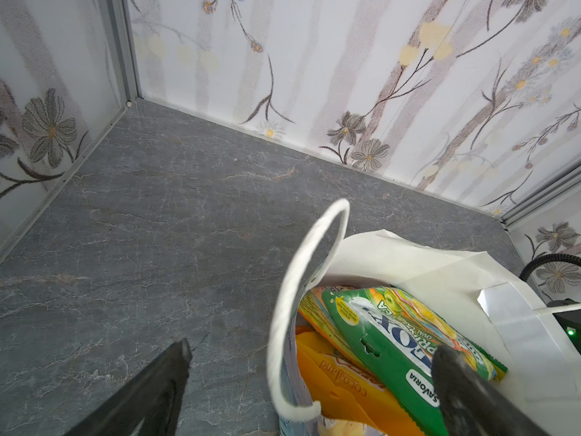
Tell me the distance between the camera and pixel (407, 173).
A) 53 inches
B) 28 inches
B
how far pixel (242, 402) from pixel (64, 229)
A) 130 inches
B) 60 inches
C) 13 inches
D) 28 inches
C
What's farther from the viewpoint: pixel (204, 360) or pixel (194, 71)?
A) pixel (204, 360)
B) pixel (194, 71)
B
Depth comparison between pixel (64, 229) and pixel (227, 67): which is farther?
A) pixel (227, 67)
B) pixel (64, 229)
A
What's the camera's distance to pixel (107, 366)?
A) 12 inches
B) 8 inches
A
What's the distance to pixel (242, 402) from the camera position?
A) 3 inches
B) 13 inches
C) 6 inches
D) 25 inches
B
